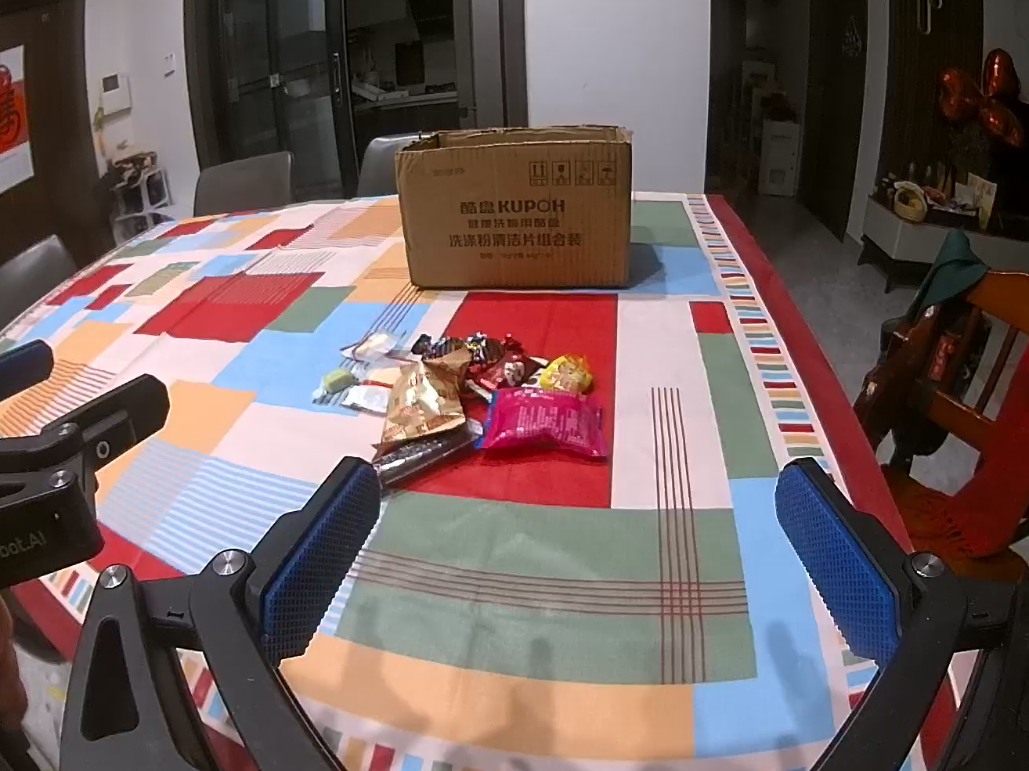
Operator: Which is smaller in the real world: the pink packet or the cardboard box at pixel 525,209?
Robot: The pink packet
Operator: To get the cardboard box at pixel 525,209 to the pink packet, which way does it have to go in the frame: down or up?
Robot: Down
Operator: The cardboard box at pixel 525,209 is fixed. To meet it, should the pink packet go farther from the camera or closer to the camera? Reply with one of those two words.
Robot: Farther
